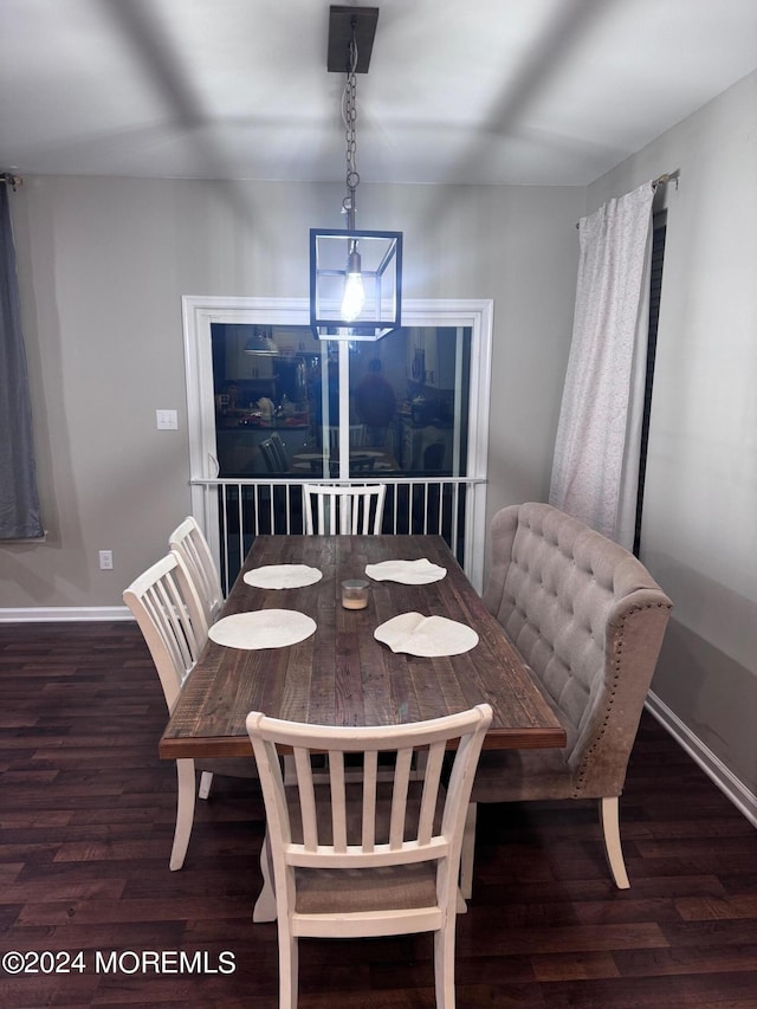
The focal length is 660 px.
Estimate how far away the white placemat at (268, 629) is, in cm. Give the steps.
Endpoints: (208, 634), (316, 625)
Physical span ≈ 33.8 cm
Span in pixels = √((316 − 208)² + (634 − 625)²) = 108 px
Depth = focal length × physical span / span in pixels = 660 × 33.8 / 108 = 206.6 cm
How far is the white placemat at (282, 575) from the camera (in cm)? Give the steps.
Endpoints: (243, 579), (322, 574)
Physical span ≈ 30.9 cm
Span in pixels = √((322 − 243)² + (579 − 574)²) = 79 px
Depth = focal length × physical span / span in pixels = 660 × 30.9 / 79 = 258.2 cm
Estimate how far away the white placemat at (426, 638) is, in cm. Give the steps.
Endpoints: (376, 628), (477, 644)
Physical span ≈ 31.3 cm
Span in pixels = √((477 − 376)² + (644 − 628)²) = 102 px
Depth = focal length × physical span / span in pixels = 660 × 31.3 / 102 = 202.5 cm
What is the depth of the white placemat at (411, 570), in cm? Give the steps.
Endpoints: (366, 575), (446, 570)
Physical span ≈ 32.1 cm
Span in pixels = √((446 − 366)² + (575 − 570)²) = 80 px
Depth = focal length × physical span / span in pixels = 660 × 32.1 / 80 = 264.8 cm
